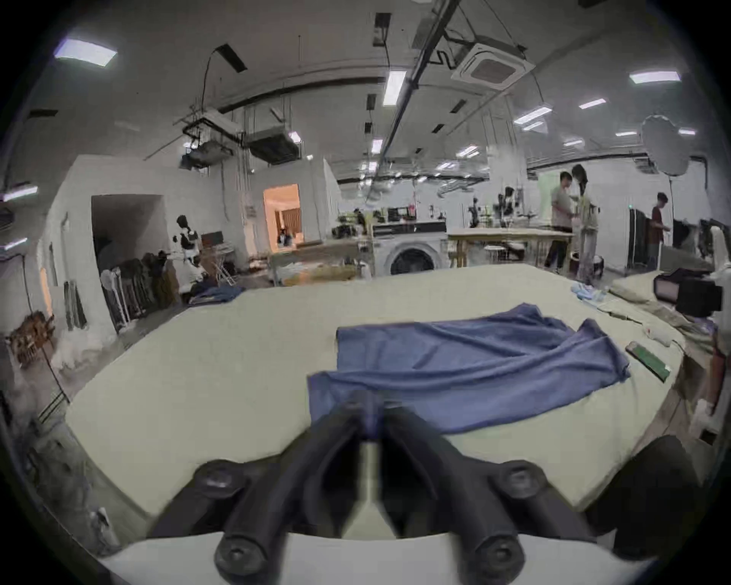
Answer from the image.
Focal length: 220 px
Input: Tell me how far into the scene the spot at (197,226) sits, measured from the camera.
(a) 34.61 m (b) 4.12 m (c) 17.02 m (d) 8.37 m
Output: (b) 4.12 m
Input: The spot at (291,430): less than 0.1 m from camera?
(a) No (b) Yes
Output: (a) No
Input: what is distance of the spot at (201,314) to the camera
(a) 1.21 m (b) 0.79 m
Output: (b) 0.79 m
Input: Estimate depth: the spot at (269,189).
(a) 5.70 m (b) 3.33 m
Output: (a) 5.70 m
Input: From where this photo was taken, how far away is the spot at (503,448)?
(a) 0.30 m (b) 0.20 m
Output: (b) 0.20 m
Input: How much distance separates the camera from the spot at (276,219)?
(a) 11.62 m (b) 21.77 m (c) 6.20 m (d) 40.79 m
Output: (c) 6.20 m
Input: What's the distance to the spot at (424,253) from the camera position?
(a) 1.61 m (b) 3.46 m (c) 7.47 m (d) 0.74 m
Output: (a) 1.61 m
